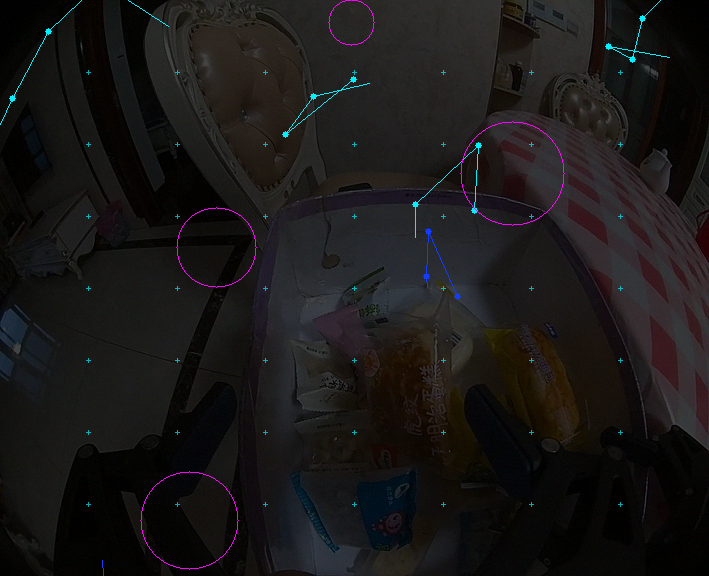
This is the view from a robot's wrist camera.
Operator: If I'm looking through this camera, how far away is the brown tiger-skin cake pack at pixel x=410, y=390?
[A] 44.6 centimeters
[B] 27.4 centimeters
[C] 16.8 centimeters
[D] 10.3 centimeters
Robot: C
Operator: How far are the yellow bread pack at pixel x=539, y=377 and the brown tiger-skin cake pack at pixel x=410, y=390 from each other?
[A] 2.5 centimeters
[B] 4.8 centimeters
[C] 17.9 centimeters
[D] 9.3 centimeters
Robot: D
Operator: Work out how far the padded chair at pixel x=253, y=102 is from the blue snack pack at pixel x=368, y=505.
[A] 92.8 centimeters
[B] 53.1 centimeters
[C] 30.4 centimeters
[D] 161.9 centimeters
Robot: B
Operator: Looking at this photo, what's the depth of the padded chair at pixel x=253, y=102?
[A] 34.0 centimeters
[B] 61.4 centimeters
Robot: A
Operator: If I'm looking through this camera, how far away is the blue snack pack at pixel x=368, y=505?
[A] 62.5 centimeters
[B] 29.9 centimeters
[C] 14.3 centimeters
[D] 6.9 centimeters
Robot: C
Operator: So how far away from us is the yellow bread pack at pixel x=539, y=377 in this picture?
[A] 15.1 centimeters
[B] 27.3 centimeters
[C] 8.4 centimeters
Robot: A
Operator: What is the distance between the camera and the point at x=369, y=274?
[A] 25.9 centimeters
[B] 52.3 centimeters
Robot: A
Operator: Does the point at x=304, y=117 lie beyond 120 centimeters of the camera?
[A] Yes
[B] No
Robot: B
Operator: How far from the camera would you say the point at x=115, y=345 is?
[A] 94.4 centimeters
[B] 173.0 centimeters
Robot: A
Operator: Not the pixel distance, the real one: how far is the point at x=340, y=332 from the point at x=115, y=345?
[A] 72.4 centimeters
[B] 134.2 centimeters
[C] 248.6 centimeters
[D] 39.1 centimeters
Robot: B
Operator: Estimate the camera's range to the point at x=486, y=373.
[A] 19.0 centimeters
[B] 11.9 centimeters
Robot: A
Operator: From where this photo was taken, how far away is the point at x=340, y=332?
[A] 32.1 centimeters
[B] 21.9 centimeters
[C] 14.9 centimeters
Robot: B
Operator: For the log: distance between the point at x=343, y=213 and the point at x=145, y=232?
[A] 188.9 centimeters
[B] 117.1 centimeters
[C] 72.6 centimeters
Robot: A
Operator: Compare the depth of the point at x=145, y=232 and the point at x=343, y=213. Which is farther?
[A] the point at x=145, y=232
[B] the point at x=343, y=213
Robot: A
